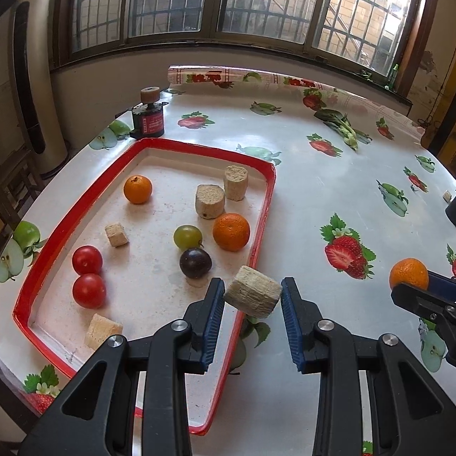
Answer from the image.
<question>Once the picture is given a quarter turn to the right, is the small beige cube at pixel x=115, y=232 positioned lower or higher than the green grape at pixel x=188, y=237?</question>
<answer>higher</answer>
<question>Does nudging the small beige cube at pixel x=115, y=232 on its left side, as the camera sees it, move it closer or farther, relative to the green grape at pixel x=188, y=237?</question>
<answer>closer</answer>
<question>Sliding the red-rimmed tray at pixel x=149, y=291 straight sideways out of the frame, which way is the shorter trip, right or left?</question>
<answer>left</answer>
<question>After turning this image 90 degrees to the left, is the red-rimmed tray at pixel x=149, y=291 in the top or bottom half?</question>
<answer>bottom</answer>
